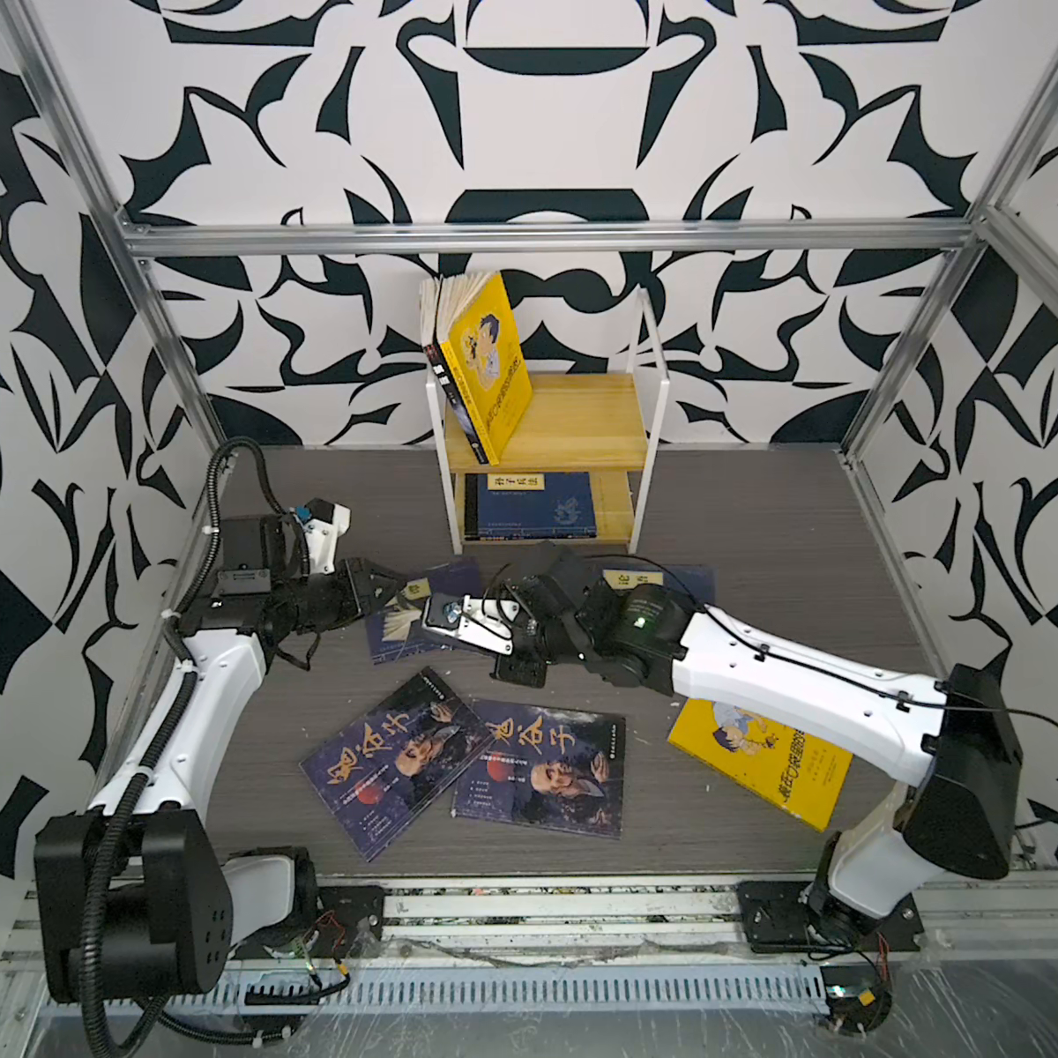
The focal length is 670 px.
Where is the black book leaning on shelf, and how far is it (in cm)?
(435, 352), 78.5 cm
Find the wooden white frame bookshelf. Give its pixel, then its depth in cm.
(577, 463), 94.2 cm
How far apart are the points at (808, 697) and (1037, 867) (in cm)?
65.8
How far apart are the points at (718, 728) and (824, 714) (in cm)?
44.1
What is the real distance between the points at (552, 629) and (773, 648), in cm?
19.7
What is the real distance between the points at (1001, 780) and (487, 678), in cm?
61.5
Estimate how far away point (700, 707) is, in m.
0.910
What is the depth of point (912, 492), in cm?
112.3
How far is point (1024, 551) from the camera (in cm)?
88.2
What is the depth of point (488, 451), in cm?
91.0
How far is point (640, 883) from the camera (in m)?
0.790
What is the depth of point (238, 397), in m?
1.195
